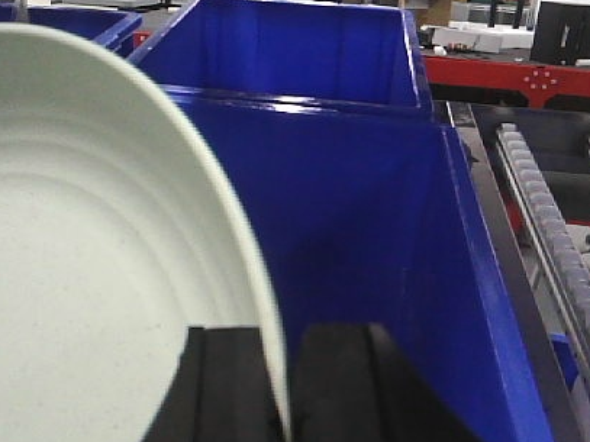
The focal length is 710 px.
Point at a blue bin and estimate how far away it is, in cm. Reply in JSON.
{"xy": [323, 55], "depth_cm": 117.2}
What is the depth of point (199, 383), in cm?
9.8
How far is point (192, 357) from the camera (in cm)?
10.4
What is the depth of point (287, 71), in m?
1.183
